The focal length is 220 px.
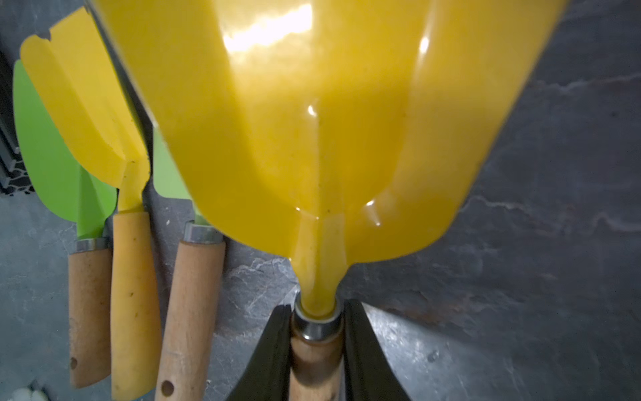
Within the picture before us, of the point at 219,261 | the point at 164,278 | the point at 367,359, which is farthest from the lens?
the point at 164,278

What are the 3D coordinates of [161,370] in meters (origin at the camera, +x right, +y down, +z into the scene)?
(-0.075, 0.080, 0.109)

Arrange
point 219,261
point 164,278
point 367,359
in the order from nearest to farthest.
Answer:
point 367,359, point 219,261, point 164,278

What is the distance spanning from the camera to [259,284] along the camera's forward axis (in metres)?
0.125

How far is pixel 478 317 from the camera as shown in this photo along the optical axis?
0.288 feet

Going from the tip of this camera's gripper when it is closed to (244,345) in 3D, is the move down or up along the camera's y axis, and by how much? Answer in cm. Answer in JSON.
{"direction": "down", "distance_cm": 3.4}

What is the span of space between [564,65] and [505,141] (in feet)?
0.080

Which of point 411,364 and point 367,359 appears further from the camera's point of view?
point 411,364

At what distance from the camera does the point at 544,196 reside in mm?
76

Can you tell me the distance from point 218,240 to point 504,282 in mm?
126

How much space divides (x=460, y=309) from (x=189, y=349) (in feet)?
0.410

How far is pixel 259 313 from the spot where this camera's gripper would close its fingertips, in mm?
48

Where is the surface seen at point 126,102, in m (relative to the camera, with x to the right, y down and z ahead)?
(-0.097, -0.044, 0.115)

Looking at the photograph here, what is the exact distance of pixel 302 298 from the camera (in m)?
0.076

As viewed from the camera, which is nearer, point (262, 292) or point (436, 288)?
point (436, 288)

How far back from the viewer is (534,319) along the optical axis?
3.21 inches

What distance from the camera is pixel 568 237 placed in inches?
2.95

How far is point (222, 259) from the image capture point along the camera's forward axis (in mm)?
120

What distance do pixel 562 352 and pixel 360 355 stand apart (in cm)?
7.6

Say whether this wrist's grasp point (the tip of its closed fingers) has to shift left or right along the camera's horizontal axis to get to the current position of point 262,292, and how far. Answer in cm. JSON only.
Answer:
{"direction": "left", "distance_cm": 3.0}

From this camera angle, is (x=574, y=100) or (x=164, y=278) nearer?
(x=574, y=100)

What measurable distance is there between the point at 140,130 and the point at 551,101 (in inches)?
7.13

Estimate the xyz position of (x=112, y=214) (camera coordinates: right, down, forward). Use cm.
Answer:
(-14.7, 1.4, 16.3)

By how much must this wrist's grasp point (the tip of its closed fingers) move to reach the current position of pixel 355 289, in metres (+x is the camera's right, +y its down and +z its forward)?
(0.018, -0.009, 0.009)

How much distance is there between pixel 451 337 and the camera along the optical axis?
0.303 feet

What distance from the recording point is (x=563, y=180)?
0.073 m

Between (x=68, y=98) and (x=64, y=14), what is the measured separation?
6.3 cm
